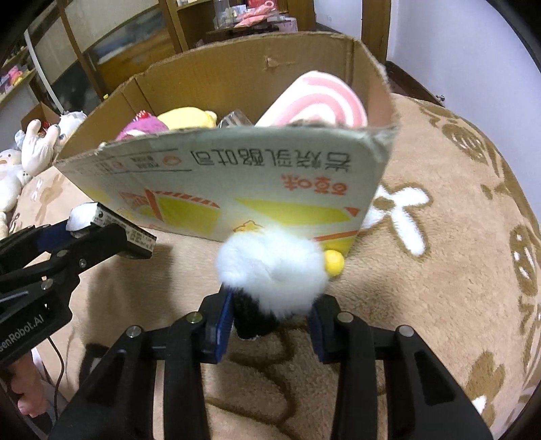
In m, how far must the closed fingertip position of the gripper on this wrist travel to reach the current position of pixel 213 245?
0.059

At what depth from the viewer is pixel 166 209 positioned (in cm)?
12.4

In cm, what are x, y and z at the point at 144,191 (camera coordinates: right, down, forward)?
(-7.5, -2.0, 10.8)

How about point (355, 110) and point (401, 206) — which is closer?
point (355, 110)

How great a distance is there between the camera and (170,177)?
8.9 centimetres

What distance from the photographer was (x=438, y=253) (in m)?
0.124

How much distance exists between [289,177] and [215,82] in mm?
171

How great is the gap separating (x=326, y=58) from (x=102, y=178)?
7.66 inches

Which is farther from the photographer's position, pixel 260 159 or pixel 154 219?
pixel 154 219

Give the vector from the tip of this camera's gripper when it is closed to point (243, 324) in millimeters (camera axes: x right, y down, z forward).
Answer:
(-14, 14, -33)

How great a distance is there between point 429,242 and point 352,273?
72 millimetres

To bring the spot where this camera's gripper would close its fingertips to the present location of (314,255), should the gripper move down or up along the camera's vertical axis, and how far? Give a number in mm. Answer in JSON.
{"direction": "up", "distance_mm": 22}

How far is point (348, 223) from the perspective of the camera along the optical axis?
3.73 inches

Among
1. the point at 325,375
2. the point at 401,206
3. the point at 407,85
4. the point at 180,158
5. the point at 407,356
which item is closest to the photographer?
the point at 407,356

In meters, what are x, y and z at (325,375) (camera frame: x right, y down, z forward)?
(0.035, 0.095, 0.103)

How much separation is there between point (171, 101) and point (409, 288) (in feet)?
0.979

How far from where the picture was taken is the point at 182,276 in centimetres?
15.3

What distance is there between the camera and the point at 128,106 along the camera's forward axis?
17.3 cm

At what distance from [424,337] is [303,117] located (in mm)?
161

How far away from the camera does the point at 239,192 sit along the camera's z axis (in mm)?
90

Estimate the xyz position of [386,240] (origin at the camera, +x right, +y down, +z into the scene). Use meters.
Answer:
(0.088, 0.012, 0.140)

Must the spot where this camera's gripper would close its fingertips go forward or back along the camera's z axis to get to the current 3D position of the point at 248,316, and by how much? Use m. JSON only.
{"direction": "back", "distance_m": 0.036}

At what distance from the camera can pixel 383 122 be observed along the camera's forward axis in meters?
0.064

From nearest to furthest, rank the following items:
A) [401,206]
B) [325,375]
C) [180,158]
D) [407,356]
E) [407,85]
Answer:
[407,356] < [180,158] < [325,375] < [401,206] < [407,85]

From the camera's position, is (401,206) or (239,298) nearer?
(239,298)

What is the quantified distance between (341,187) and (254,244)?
4.8cm

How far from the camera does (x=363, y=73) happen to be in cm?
9.7
